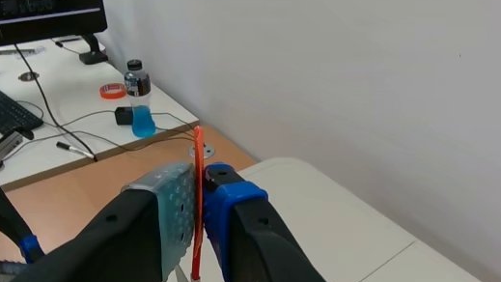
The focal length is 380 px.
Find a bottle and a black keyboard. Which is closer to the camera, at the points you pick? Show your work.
Bottle: at (136, 78), depth ≈ 102.6 cm
Black keyboard: at (5, 115), depth ≈ 119.6 cm
Compare the depths: 102.6 < 119.6
Answer: bottle
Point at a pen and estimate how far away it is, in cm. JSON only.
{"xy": [63, 146], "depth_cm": 107.3}
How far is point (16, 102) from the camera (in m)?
1.256
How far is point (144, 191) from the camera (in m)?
0.100
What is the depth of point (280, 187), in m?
0.627
